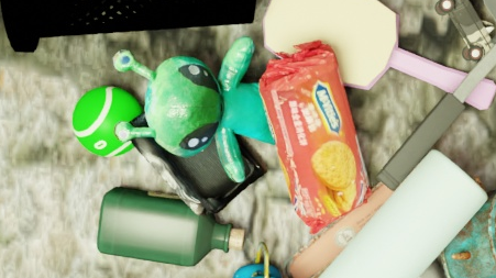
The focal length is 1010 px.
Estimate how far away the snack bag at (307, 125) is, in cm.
90.9
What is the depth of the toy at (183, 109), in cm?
90.5
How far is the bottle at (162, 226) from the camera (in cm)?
94.9
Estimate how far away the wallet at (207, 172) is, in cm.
93.2
